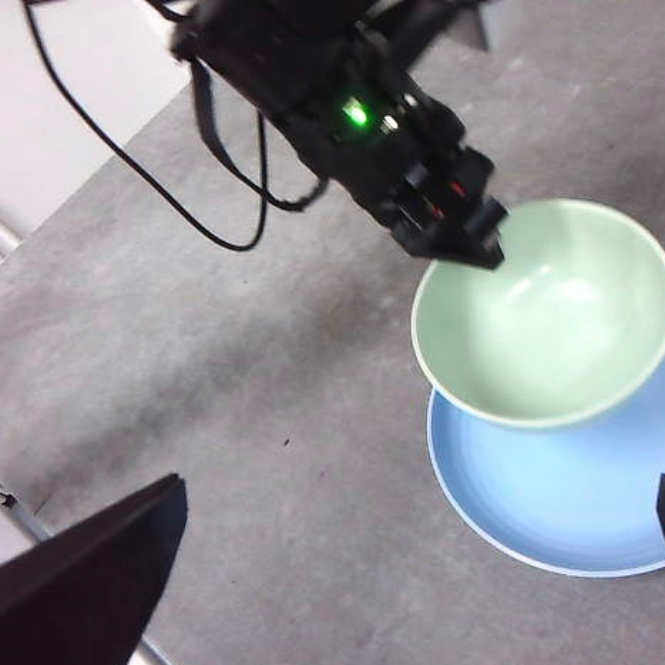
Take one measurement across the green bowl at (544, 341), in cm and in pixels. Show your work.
Actual span ≈ 13.9 cm
Opposite edges: (440, 391), (658, 244)
Apparent span = √((658 - 440)² + (391 - 244)²) = 263 px
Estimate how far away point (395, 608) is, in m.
0.382
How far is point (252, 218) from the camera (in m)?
0.640
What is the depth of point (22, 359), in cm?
62.8
